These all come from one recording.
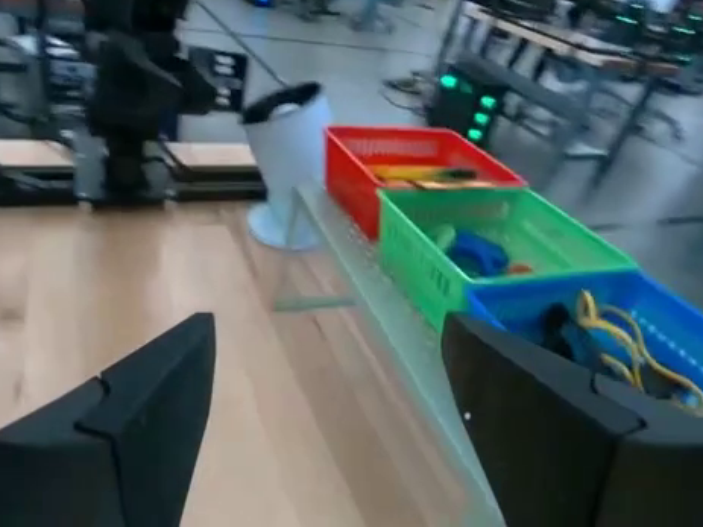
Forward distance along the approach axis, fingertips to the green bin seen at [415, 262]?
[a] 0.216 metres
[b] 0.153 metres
[a]

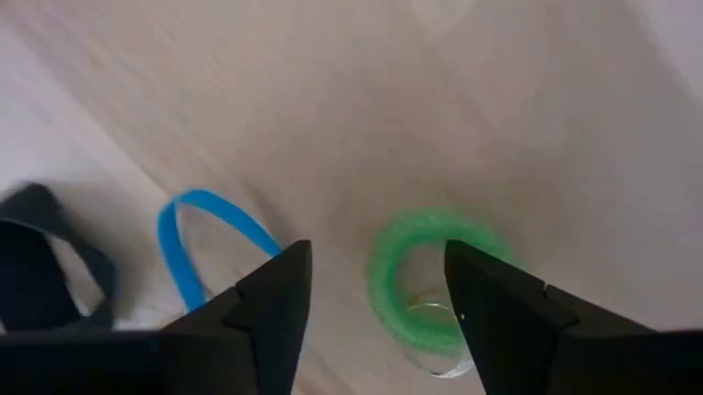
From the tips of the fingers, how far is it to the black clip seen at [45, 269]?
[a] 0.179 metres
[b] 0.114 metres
[b]

